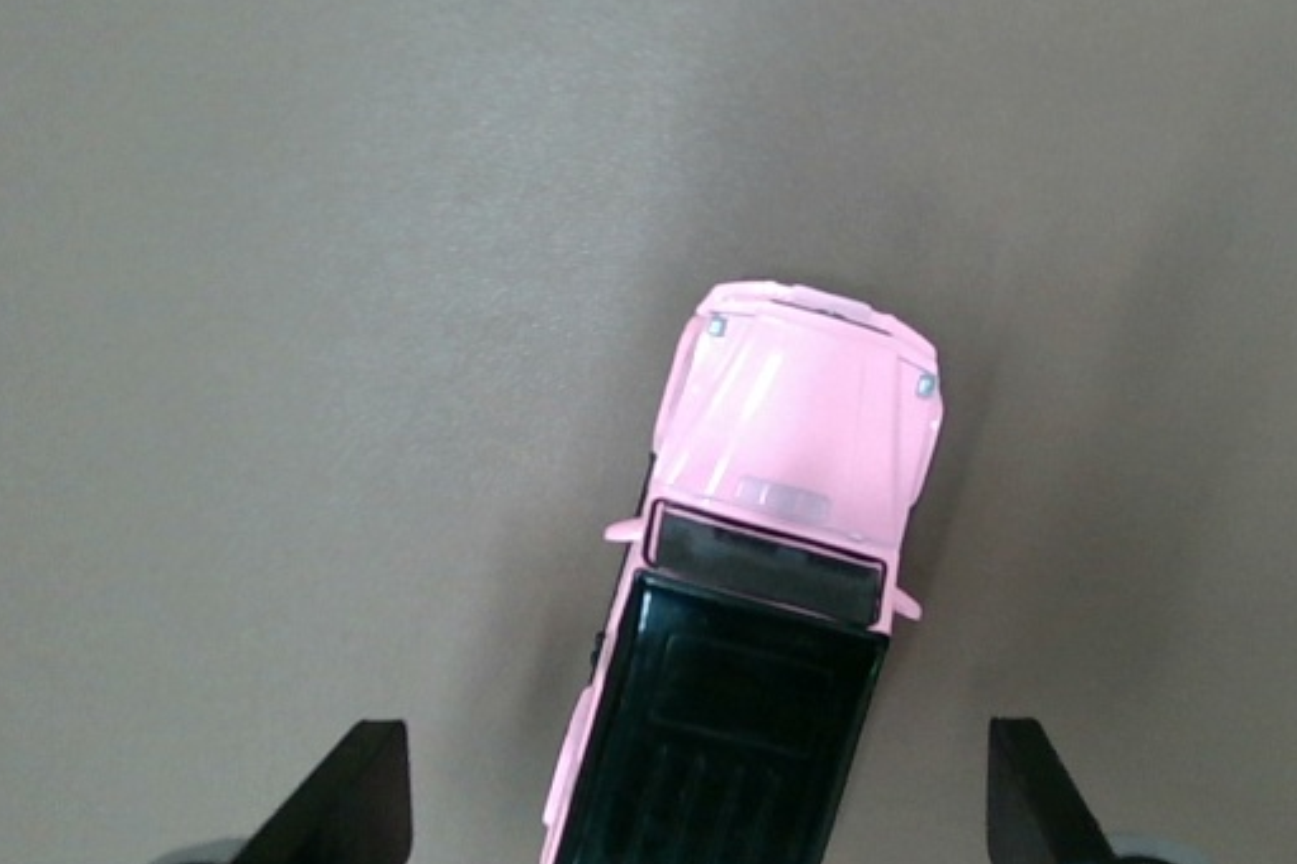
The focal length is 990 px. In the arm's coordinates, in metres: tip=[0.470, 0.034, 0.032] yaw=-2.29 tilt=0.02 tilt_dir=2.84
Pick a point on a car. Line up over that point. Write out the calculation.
Car: pixel (718, 715)
Going straight down, the gripper lands at: (701, 737)
Offset right in the picture ≈ 0.003 m
Offset up in the picture ≈ 0.007 m
Picture right, in the arm's axes = (cos(yaw), sin(yaw)) = (cos(-2.29), sin(-2.29)) = (-0.659, -0.752)
Picture up, in the arm's axes = (-sin(yaw), cos(yaw)) = (0.752, -0.659)
Move = offset right × picture right + offset up × picture up = 0.003 × (-0.659, -0.752) + 0.007 × (0.752, -0.659) = (0.003, -0.007) m
New position = tip + move = (0.470, 0.034) + (0.003, -0.007) = (0.473, 0.027) m
Distance to move = √(0.003² + (-0.007)²) = 0.008 m
Lined up to begin with (within 0.02 m)? 0.008 < 0.02, so yes
